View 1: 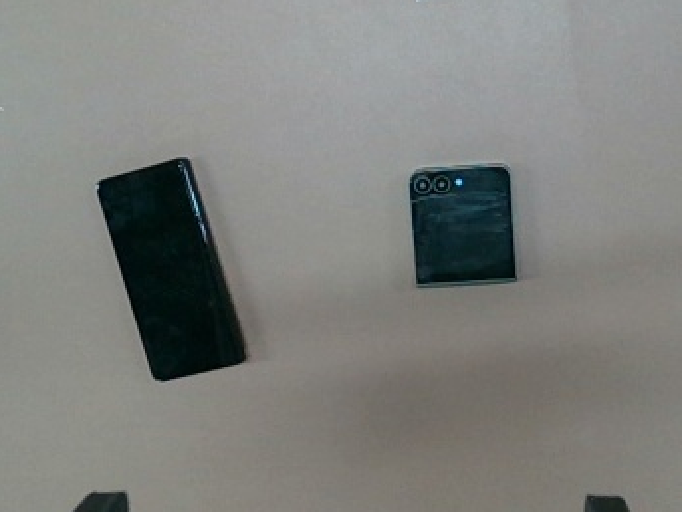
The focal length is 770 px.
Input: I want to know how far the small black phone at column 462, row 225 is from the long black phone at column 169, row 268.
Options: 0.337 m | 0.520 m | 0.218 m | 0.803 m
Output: 0.218 m
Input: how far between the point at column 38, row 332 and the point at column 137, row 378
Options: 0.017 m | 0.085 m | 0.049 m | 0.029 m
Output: 0.085 m
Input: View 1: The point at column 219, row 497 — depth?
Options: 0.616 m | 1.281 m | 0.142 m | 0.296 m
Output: 0.616 m
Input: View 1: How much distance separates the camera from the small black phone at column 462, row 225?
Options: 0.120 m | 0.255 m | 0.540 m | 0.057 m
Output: 0.540 m
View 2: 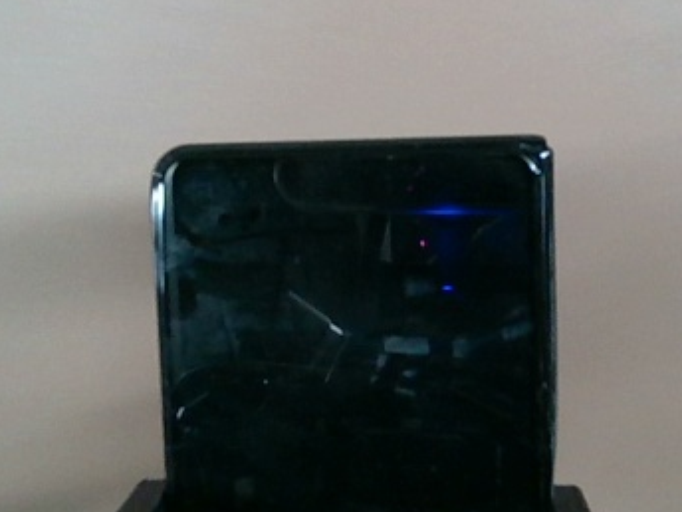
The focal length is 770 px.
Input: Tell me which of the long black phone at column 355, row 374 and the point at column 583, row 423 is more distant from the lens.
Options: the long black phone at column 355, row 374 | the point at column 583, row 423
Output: the point at column 583, row 423
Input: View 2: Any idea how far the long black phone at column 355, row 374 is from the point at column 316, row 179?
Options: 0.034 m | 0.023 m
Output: 0.034 m
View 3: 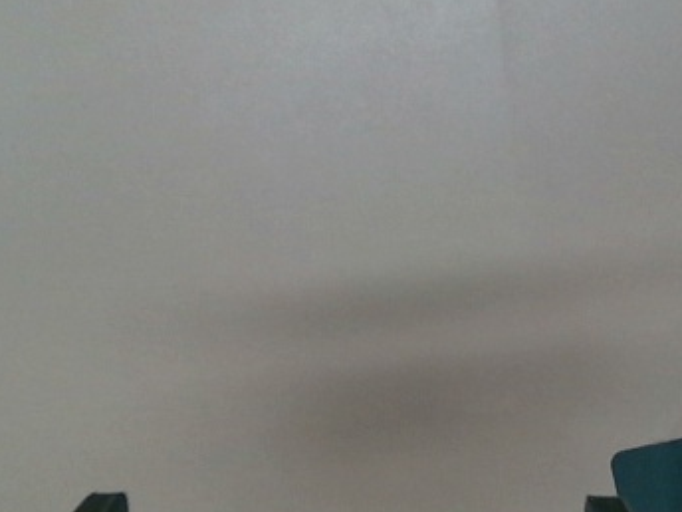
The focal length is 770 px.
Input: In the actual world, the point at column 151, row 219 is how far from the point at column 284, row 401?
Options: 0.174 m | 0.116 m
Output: 0.174 m
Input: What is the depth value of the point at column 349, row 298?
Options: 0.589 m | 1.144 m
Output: 0.589 m
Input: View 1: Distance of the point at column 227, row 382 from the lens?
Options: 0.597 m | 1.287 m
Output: 0.597 m
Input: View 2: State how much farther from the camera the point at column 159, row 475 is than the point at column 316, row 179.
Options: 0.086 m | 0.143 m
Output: 0.143 m
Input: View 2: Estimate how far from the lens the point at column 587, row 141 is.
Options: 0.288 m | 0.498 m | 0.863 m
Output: 0.288 m
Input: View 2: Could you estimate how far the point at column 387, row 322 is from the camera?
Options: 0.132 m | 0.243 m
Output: 0.132 m
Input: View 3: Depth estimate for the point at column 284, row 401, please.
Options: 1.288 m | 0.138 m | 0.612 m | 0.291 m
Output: 0.612 m
